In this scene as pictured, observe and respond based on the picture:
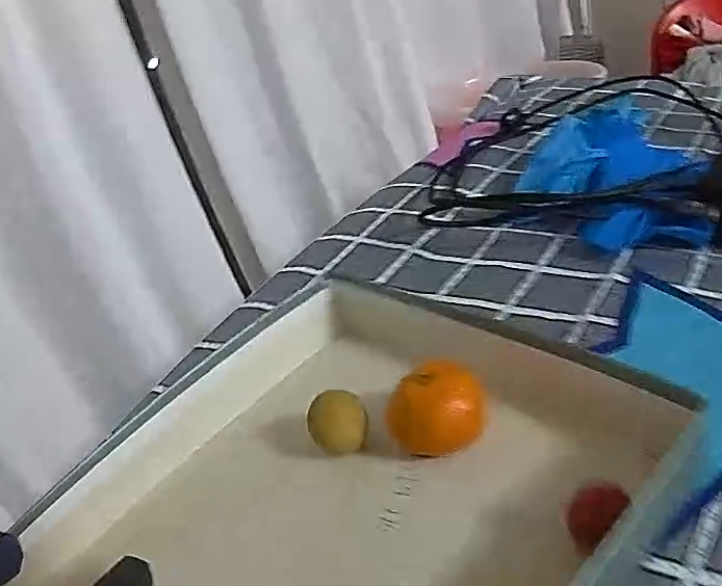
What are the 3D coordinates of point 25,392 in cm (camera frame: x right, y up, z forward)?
(-35.5, -8.3, 60.3)

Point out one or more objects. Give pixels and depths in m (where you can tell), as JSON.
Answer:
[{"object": "yellow-green round fruit", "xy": [338, 421], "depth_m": 0.258}, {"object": "shallow cream rectangular tray", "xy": [670, 452]}]

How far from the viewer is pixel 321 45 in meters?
0.86

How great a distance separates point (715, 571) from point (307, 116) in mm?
777

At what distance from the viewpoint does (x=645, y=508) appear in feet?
0.52

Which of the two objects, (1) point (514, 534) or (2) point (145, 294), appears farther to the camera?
(2) point (145, 294)

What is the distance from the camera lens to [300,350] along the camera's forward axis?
32.6cm

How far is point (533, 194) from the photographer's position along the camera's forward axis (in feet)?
1.23

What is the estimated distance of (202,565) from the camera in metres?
0.23

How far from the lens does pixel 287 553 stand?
0.23 meters

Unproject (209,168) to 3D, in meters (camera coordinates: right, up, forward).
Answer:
(-0.184, 0.154, 0.756)

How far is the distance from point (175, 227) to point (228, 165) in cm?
10.4

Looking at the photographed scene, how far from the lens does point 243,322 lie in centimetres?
37.6

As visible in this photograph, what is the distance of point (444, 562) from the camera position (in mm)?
199

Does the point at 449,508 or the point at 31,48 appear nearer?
the point at 449,508

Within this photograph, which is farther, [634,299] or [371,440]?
[634,299]

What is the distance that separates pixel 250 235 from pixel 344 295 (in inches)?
19.65

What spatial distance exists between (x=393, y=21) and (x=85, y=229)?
581 millimetres
